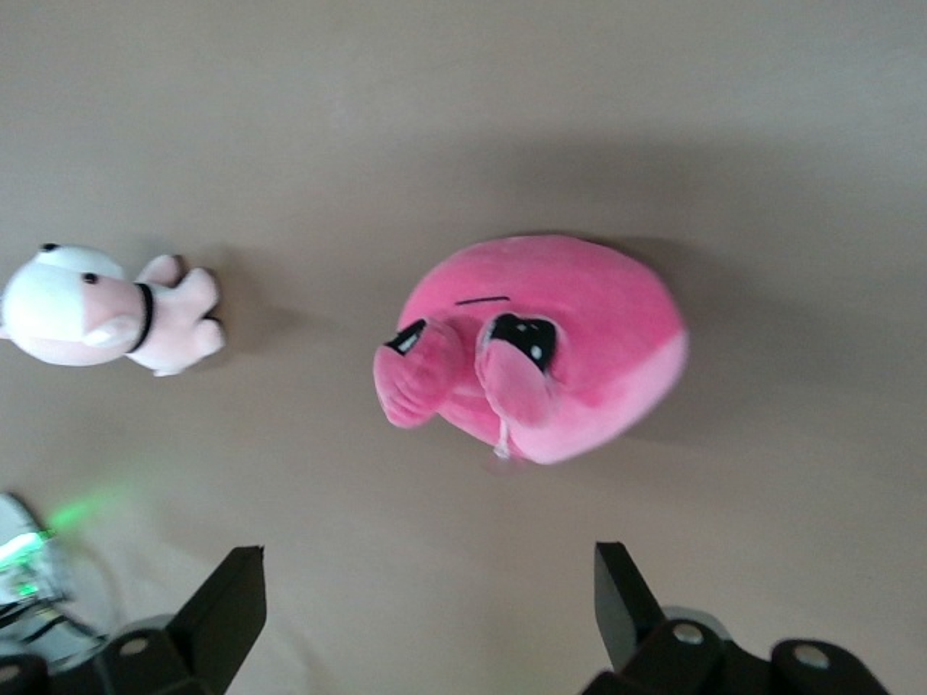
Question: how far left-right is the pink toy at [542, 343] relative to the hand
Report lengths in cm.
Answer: Right by 4.7cm.

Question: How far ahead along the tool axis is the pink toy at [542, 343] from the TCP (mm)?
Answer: 105mm.

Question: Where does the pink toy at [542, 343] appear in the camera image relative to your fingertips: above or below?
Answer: Above.

